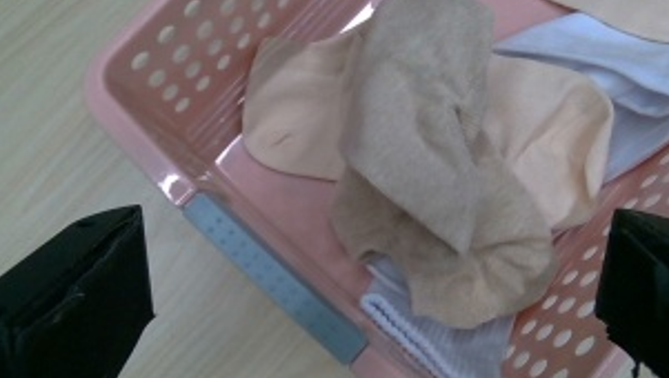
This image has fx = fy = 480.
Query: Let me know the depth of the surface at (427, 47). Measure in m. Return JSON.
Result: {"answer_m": 0.191}
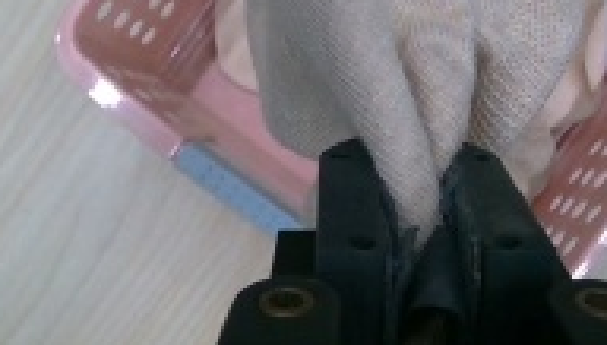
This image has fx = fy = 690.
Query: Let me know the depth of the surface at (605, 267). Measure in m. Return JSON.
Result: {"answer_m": 0.317}
